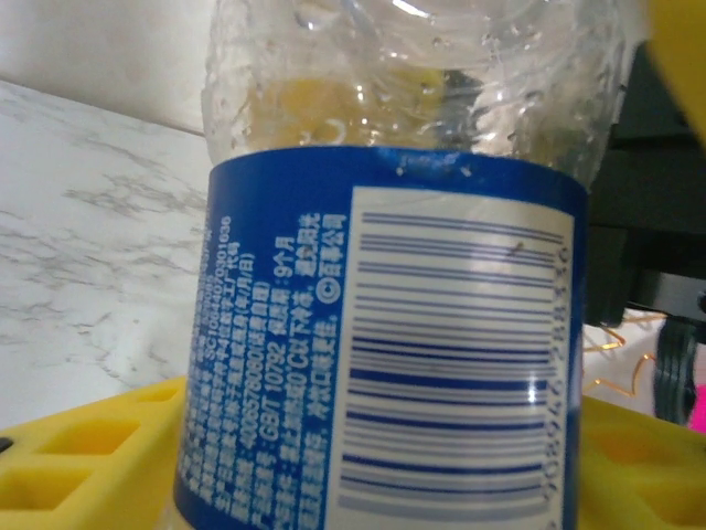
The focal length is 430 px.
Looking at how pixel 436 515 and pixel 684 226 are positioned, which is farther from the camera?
pixel 684 226

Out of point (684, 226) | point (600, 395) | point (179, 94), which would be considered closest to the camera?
point (684, 226)

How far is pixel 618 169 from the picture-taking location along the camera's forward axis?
0.356 feet

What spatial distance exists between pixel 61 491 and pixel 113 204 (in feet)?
1.361

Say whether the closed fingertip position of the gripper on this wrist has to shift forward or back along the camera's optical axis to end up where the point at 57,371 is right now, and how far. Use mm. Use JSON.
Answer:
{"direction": "forward", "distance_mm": 190}

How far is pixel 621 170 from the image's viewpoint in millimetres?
108

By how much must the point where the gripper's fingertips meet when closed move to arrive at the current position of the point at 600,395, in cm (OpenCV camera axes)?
(35.6, 16.0, 51.8)

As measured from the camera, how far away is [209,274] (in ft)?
0.219

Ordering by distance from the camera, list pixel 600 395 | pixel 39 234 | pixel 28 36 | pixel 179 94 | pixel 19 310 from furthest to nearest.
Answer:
pixel 600 395 → pixel 179 94 → pixel 28 36 → pixel 39 234 → pixel 19 310

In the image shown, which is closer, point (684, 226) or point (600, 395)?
point (684, 226)

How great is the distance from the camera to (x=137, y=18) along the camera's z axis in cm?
46.9

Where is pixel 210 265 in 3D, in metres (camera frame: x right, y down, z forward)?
(-0.022, 0.000, 0.067)

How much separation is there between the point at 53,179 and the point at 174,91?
0.712 feet

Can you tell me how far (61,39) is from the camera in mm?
453

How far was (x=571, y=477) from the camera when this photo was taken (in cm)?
5.9

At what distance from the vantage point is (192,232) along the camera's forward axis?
0.458 metres

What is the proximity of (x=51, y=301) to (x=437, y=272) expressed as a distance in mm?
350

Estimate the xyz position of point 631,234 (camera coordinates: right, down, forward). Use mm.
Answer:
(69, -7, 105)

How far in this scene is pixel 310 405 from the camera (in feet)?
0.180

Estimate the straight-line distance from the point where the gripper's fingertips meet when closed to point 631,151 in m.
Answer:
0.090

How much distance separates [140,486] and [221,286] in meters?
0.033

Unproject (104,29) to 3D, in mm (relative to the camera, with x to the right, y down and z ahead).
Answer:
(-268, -253, 463)

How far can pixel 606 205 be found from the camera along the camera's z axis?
0.358 ft

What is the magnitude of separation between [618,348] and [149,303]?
61.1 cm

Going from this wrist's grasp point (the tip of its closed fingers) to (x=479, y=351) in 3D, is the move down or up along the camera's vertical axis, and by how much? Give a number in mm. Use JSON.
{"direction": "up", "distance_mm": 19}

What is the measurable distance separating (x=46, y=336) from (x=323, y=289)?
32.2cm

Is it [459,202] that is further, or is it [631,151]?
[631,151]
